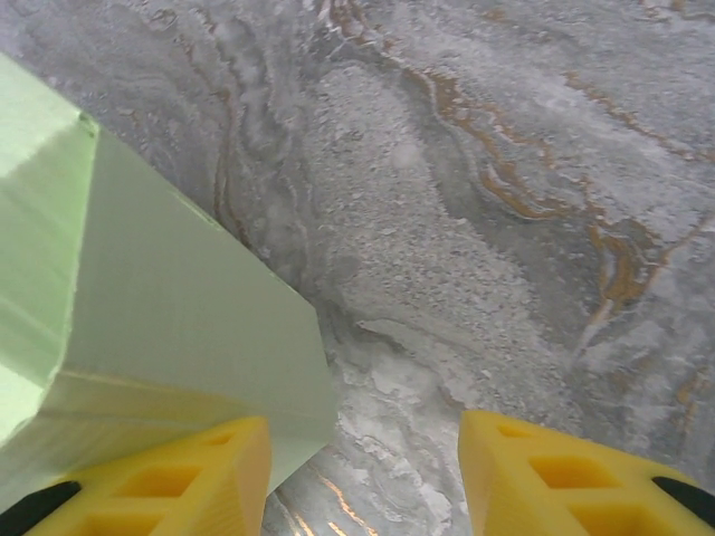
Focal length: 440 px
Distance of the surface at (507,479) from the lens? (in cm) 6.5cm
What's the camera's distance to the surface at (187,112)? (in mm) 240mm
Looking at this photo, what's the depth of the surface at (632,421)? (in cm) 13.5cm
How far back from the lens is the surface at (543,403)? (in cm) 14.5cm
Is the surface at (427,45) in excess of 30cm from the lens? No
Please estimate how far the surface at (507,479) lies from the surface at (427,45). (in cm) 18.9cm
